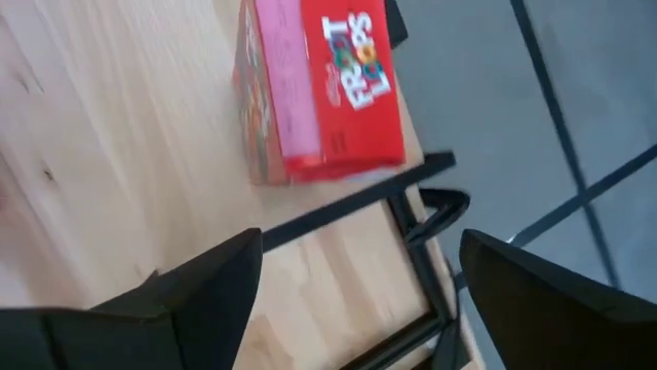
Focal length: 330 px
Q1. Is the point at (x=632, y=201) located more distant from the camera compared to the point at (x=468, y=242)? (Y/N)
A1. Y

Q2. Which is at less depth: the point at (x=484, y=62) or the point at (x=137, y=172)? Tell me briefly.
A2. The point at (x=137, y=172) sits closer.

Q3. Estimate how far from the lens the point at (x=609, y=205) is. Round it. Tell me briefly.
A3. Around 1.6 metres.

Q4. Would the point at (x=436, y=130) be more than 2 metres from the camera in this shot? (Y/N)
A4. N

